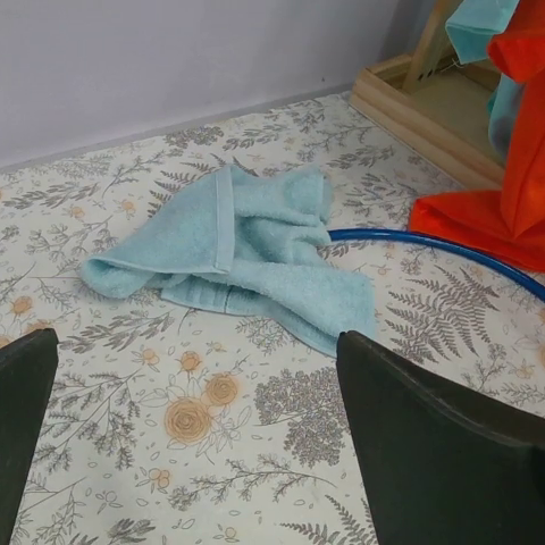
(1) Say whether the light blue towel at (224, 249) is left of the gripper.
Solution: no
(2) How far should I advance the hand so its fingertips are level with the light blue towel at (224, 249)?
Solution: 9 inches
